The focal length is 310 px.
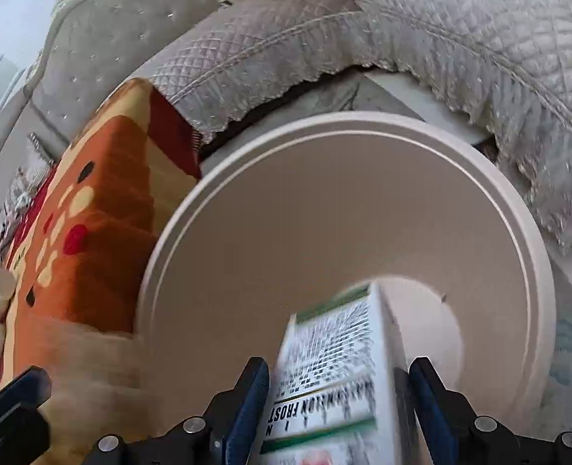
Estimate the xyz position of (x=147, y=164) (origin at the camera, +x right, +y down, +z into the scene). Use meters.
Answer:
(-0.163, -0.084, 0.328)

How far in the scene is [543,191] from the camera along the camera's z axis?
358 mm

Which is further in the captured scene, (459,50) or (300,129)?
(459,50)

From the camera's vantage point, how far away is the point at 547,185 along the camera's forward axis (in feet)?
1.14

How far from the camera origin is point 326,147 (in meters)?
0.22

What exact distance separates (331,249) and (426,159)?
17.0 cm

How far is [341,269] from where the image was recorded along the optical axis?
361 mm

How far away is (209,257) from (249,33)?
0.85 metres

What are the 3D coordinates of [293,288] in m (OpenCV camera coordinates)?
(0.009, 0.062, 0.343)

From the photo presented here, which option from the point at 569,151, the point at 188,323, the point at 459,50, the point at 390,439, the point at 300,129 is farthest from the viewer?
the point at 459,50

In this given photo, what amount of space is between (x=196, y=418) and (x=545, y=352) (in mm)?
130

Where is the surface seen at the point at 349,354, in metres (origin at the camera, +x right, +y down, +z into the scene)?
(0.021, 0.040, 0.095)

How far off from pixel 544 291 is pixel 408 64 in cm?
84.1

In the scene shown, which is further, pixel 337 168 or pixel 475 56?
pixel 475 56

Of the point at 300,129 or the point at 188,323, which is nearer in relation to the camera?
the point at 300,129

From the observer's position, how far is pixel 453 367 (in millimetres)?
287

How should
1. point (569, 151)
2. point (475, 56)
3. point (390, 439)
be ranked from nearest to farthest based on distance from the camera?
point (390, 439)
point (569, 151)
point (475, 56)

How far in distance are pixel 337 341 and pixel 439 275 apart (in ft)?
0.77

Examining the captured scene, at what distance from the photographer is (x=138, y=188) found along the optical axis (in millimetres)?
282

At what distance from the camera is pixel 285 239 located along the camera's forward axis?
292 millimetres

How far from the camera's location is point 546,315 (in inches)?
3.47

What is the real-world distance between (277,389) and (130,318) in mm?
154

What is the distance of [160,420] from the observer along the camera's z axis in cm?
16.7
